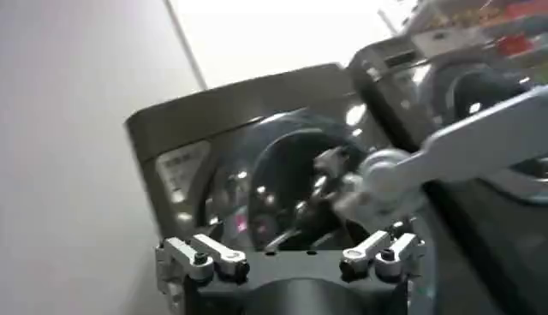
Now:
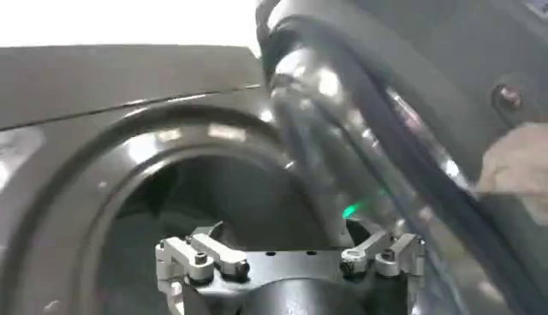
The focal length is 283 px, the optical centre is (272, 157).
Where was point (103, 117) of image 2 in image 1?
[238, 132]
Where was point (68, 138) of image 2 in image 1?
[221, 146]
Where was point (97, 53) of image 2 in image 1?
[232, 90]
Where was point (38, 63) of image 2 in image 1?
[204, 102]
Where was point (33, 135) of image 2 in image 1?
[205, 146]
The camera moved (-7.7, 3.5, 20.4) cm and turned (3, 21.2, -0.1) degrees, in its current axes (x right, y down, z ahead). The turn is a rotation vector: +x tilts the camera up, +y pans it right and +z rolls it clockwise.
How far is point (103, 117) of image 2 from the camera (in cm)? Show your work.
Match in image 1: (238, 132)
Lens distortion: small
Corrected for the turn = (238, 132) rotated by (-3, -21.2, 0.1) degrees = (122, 145)
Disparity in y = 145 - 117 = 28 px
Pixels from centre = 145 - 157 = -12 px
Depth = (focal length * move down - pixels from centre * move ahead) / disparity = (283 * 3.5 - (-12) * 20.4) / 28 = (990.5 - (-244.8)) / 28 = 1235.3 / 28 = 44.1 cm
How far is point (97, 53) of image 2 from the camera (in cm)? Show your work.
Match in image 1: (232, 90)
Lens distortion: small
Corrected for the turn = (232, 90) rotated by (-3, -21.2, 0.1) degrees = (115, 98)
Disparity in y = 98 - 53 = 45 px
Pixels from centre = 98 - 157 = -59 px
Depth = (focal length * move down - pixels from centre * move ahead) / disparity = (283 * 3.5 - (-59) * 20.4) / 45 = (990.5 - (-1203.6)) / 45 = 2194.1 / 45 = 48.8 cm
